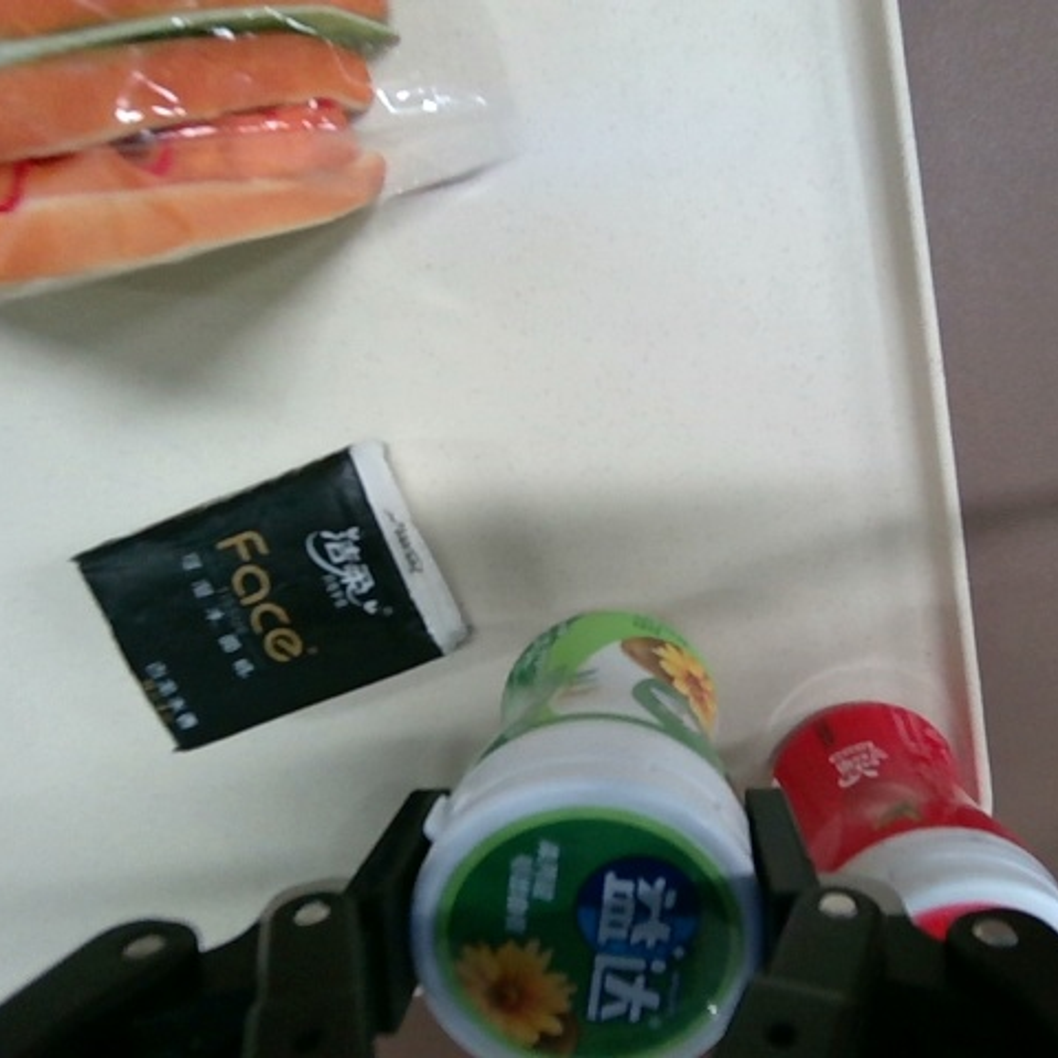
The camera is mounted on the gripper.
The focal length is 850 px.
Prompt: Tell me whether the wrapped sandwich at (166, 133) has to head closer to the camera or farther from the camera to reach the tray at (671, 331).
Response: farther

Prompt: In the camera view, which way is the tray at (671, 331) from the black packet at (270, 596): left or right?
Response: right

Prompt: To end up at the green gum at (587, 882), should the red-bodied bottle at (878, 783) be nudged left or right?
Response: left

Prompt: Compared with the green gum at (587, 882), is the wrapped sandwich at (166, 133) further right or left in the photo?
Response: left

Prompt: Toward the green gum at (587, 882), does the tray at (671, 331) need to move up or down in the image?
Response: down

Prompt: The red-bodied bottle at (878, 783) doesn't move, so does the green gum at (587, 882) have to travel farther from the camera or closer to the camera to get to it?
Response: farther

Prompt: If someone dragged the green gum at (587, 882) to the black packet at (270, 596), would that drag bring the object closer to the camera or farther from it?
Response: farther

Prompt: With the gripper camera view in mind, would the black packet at (270, 596) be narrower than 32 mm? True or false?
Response: false

